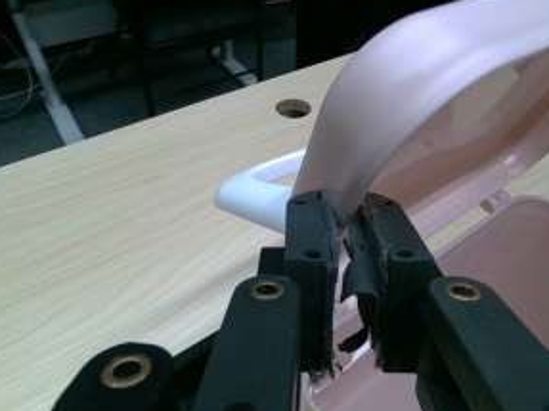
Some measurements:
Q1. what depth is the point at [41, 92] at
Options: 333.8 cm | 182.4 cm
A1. 182.4 cm

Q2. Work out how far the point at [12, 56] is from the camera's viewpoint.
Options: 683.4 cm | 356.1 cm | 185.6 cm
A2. 185.6 cm

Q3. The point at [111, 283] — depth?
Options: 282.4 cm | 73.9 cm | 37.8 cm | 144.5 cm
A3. 37.8 cm

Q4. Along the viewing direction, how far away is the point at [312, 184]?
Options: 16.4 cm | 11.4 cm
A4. 11.4 cm

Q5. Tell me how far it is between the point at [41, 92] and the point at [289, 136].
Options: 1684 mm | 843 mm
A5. 1684 mm

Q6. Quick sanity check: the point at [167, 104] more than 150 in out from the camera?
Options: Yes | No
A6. No

